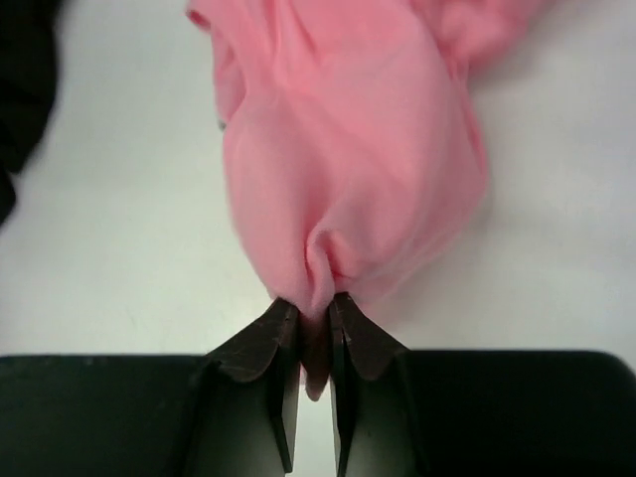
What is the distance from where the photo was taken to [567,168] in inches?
8.91

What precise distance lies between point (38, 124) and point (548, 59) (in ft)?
1.414

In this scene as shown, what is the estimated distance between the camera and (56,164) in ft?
1.271

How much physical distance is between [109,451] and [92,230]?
0.393 metres

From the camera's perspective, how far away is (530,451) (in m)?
0.029

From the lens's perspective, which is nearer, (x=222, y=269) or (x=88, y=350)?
(x=222, y=269)

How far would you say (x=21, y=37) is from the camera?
0.378 m

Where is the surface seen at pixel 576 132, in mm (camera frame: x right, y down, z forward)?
(152, -60, 224)

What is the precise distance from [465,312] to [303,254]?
0.151 m

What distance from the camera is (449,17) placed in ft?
0.722

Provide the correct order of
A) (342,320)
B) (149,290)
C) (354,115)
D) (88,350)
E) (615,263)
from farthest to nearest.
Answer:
(88,350), (149,290), (615,263), (354,115), (342,320)

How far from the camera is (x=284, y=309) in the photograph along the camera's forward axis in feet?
0.367

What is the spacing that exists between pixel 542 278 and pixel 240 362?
21.8 cm

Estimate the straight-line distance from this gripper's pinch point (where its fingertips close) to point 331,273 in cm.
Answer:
1.3

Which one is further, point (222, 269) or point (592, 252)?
point (222, 269)

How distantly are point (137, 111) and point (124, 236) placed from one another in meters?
0.112

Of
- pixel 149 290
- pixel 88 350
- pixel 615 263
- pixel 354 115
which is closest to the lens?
pixel 354 115

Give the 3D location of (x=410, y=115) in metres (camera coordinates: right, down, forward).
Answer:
(0.048, -0.060, 0.193)

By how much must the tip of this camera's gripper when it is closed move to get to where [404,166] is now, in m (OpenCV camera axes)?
(0.042, -0.053, 0.032)

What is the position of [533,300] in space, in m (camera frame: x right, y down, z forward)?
(0.132, 0.038, 0.234)

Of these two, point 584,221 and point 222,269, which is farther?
point 222,269

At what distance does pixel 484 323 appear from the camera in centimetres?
24.4

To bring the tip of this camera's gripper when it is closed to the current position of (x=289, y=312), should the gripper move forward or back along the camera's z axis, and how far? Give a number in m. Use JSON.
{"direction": "back", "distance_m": 0.040}

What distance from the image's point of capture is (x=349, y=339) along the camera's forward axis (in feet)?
0.290

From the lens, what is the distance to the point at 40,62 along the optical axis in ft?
1.214

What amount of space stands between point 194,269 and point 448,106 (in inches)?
9.05

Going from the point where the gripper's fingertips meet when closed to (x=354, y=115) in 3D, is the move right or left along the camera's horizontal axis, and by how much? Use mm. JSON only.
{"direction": "right", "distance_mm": 20}
